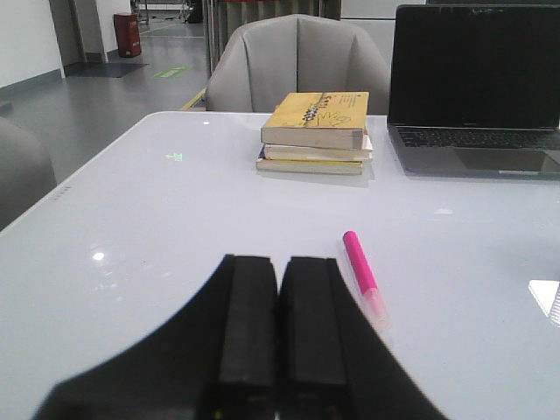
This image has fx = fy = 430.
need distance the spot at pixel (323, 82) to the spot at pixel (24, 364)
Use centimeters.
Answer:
Best guess: 97.1 cm.
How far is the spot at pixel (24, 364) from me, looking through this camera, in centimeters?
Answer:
31.6 cm or so.
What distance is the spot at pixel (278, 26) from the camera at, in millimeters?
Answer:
Roughly 1129 mm from the viewpoint.
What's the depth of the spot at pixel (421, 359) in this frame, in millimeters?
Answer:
319 mm from the camera.
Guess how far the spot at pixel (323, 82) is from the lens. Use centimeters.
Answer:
Approximately 114.2 cm.
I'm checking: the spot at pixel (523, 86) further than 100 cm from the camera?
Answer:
No.
